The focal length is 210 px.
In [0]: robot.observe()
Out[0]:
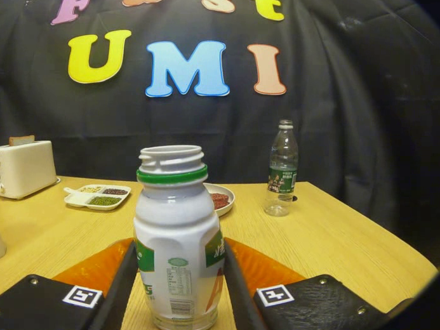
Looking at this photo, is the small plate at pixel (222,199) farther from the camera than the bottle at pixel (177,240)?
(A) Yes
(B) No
A
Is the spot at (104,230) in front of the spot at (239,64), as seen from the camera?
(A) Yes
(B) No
A
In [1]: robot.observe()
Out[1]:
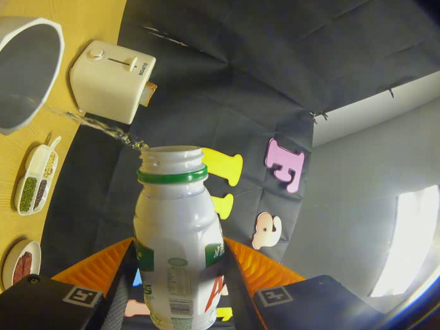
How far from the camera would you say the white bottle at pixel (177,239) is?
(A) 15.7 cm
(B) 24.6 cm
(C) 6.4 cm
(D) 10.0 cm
D
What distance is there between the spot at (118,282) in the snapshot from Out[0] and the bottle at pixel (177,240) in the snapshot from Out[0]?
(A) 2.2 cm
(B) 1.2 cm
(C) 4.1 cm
C
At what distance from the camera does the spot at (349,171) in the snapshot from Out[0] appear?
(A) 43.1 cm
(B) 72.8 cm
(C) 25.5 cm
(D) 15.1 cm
B
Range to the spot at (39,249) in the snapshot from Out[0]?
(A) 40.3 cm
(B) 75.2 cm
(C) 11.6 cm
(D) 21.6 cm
D
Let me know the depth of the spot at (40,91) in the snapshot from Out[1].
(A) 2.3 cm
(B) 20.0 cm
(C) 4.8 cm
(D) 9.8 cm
D
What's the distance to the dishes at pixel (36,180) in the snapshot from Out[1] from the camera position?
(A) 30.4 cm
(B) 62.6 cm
A
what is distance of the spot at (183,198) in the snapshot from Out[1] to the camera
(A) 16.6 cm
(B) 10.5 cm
B
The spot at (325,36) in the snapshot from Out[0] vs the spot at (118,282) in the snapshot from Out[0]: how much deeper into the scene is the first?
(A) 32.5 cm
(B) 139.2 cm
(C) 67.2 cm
C
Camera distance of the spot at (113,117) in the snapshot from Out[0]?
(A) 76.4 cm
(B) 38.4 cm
A
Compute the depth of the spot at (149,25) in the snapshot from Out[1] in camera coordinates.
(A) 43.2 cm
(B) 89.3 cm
B
